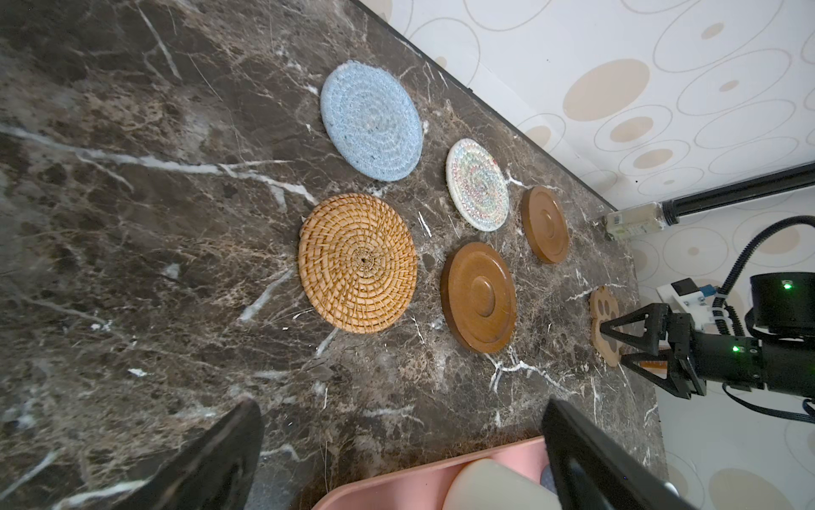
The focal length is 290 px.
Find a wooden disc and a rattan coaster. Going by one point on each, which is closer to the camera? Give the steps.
Wooden disc: pixel (479, 305), depth ≈ 30.2 cm
Rattan coaster: pixel (358, 262), depth ≈ 22.6 cm
Comparison: 22.6 < 30.2
Answer: rattan coaster
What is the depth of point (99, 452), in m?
0.13
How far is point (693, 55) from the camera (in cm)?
36.3
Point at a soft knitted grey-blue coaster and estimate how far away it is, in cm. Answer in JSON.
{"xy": [369, 112], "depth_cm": 26.0}
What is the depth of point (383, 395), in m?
0.22
